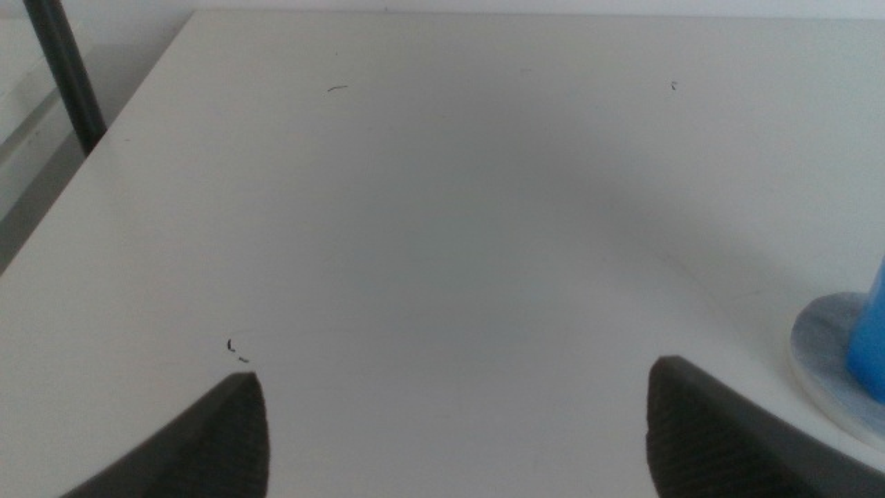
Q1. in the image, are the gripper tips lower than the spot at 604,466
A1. No.

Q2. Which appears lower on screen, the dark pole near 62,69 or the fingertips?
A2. The fingertips are lower in the frame.

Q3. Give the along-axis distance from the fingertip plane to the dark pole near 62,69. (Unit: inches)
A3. Roughly 11.4 inches ahead of the tips.

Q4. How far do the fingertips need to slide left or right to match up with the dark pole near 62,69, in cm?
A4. 23.1 centimeters to the left or so.

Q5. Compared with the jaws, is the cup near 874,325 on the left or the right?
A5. Right.

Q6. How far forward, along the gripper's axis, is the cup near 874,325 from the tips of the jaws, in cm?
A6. Roughly 13.1 centimeters.

